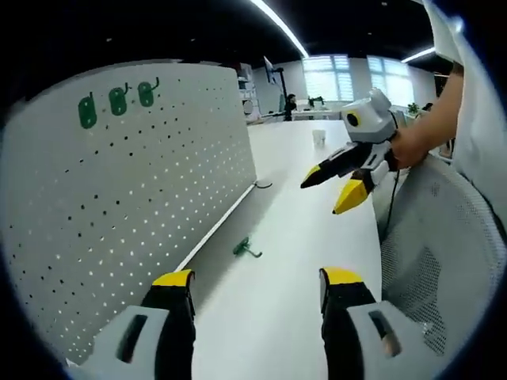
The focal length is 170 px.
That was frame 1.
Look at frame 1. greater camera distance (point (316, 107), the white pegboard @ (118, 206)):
Point (316, 107).
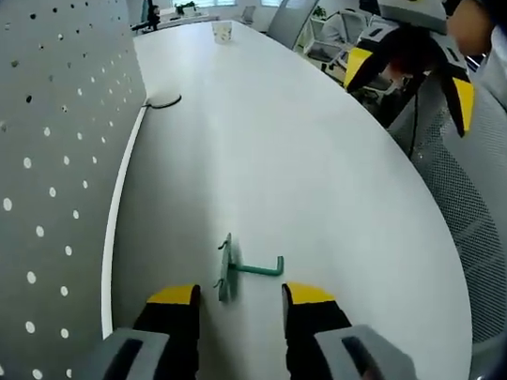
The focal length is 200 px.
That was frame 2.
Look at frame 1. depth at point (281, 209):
40.3cm.
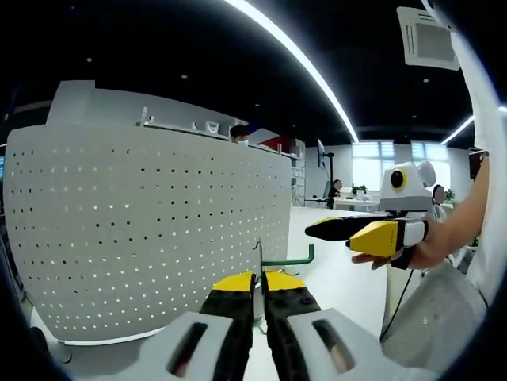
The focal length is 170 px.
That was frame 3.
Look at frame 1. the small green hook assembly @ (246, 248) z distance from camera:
30.7cm.
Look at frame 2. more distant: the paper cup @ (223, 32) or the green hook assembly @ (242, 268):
The paper cup.
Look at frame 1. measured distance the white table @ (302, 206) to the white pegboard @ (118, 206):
38.0cm.
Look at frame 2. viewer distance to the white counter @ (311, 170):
18.8cm.
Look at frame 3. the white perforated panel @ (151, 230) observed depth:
21.9cm.
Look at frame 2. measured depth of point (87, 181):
10.7cm.
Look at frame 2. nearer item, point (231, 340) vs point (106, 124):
Point (231, 340).
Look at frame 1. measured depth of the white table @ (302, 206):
40.0cm.
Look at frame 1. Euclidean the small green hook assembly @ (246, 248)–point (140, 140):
26.4cm.
